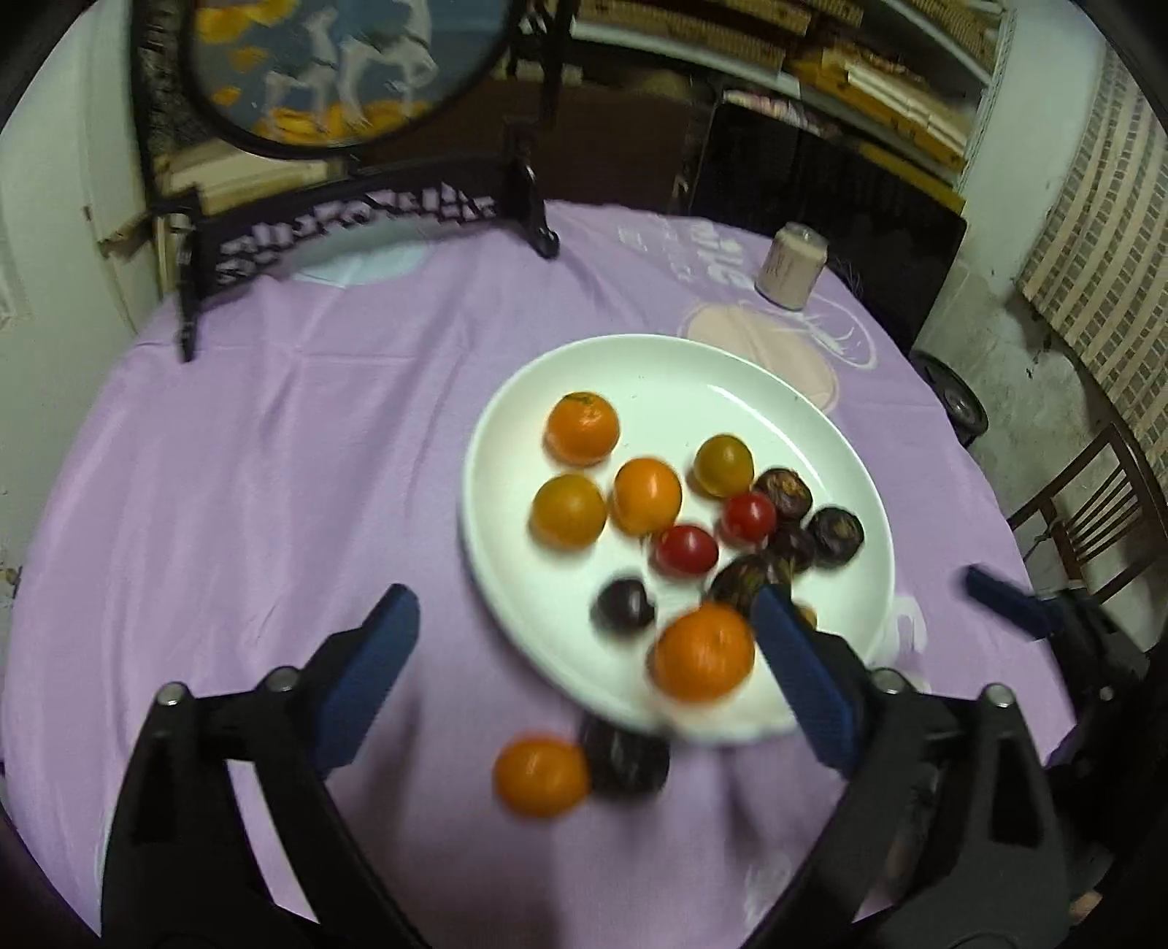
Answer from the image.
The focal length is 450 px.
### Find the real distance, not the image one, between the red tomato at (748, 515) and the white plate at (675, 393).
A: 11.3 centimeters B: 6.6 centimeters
A: 11.3 centimeters

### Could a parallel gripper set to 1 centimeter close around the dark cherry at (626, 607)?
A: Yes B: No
B: No

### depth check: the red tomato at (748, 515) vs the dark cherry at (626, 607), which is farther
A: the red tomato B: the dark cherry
A: the red tomato

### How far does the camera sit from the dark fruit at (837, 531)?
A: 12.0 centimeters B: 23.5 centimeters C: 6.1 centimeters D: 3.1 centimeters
B: 23.5 centimeters

